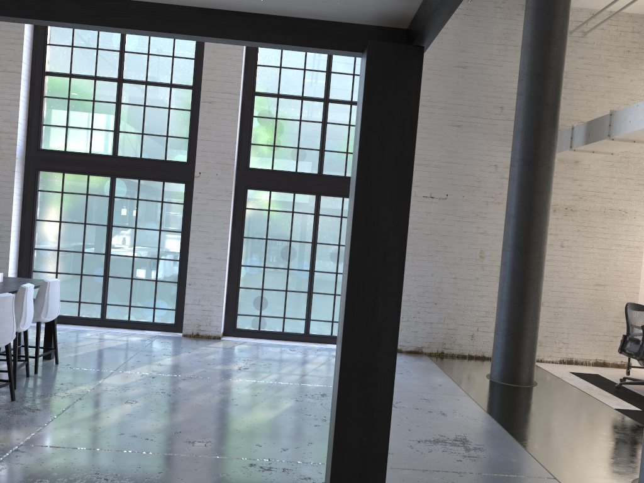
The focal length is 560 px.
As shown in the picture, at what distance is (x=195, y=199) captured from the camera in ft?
26.0

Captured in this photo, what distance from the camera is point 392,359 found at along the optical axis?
1.57 meters

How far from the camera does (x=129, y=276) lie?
8.22 metres

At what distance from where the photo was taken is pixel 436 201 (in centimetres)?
808

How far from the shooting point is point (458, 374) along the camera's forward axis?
709 centimetres

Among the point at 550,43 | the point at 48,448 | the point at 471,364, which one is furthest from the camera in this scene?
the point at 471,364

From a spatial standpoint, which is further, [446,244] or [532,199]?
[446,244]

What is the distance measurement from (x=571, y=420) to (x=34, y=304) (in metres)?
5.49

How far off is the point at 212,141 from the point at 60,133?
2.27 metres

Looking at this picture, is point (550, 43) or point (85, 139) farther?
point (85, 139)

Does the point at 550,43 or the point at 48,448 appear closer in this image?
the point at 48,448

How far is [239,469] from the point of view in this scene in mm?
3803

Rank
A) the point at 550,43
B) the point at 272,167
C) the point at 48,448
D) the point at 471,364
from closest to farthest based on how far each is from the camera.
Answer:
1. the point at 48,448
2. the point at 550,43
3. the point at 471,364
4. the point at 272,167

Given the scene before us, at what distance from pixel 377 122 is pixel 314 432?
11.8 ft

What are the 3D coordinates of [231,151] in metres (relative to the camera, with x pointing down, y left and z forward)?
(-1.39, 1.29, 7.92)

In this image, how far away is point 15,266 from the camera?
26.3 ft

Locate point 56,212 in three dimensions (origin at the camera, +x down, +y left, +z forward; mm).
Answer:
(-544, 3881, 8145)

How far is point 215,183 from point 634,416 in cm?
587

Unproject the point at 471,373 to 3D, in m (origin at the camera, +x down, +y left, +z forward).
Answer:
(1.59, -1.93, 7.18)

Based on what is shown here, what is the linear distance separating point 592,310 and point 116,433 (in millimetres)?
6894

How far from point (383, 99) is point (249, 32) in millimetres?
455

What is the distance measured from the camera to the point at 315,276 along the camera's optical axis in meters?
8.36

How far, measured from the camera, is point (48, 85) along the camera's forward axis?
8068mm
